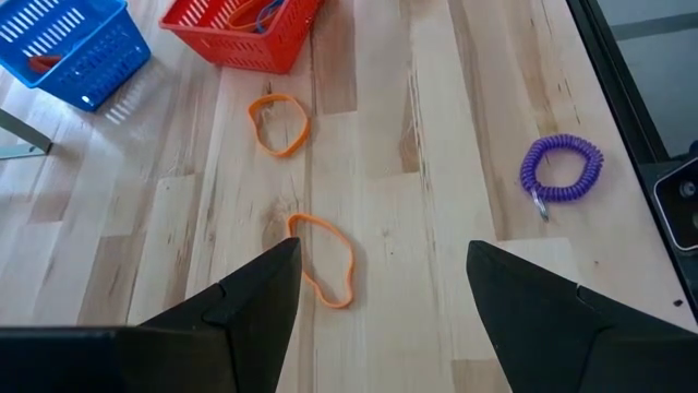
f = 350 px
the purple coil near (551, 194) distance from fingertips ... 6.7 in
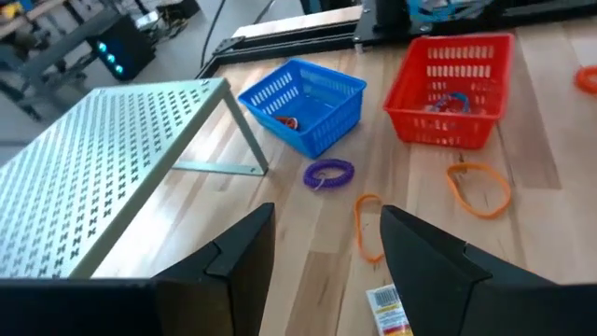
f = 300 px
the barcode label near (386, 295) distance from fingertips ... 6.5 in
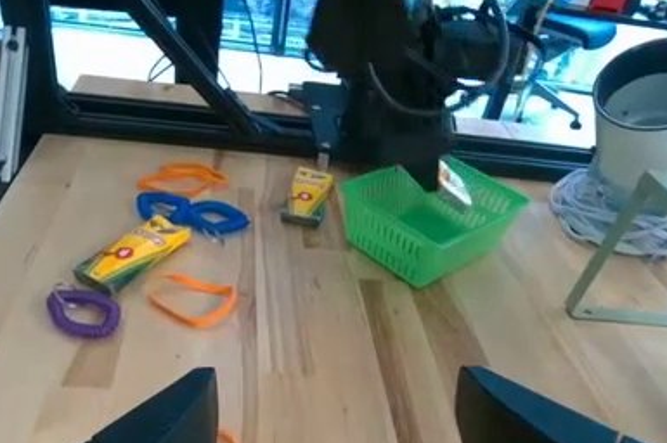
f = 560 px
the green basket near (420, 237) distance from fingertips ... 14.0 in
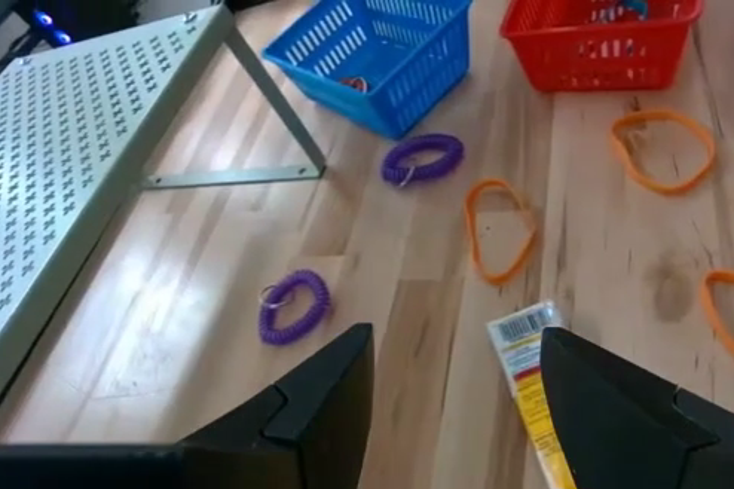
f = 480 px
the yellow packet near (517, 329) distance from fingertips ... 5.5 in
